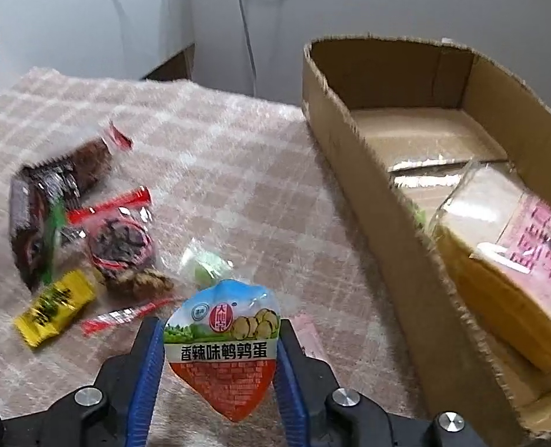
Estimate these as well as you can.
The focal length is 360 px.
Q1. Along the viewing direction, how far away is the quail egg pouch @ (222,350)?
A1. Its depth is about 10.9 cm.

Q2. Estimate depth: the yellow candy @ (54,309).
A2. 15.0 cm, roughly.

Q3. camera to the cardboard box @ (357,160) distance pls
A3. Depth: 16.7 cm.

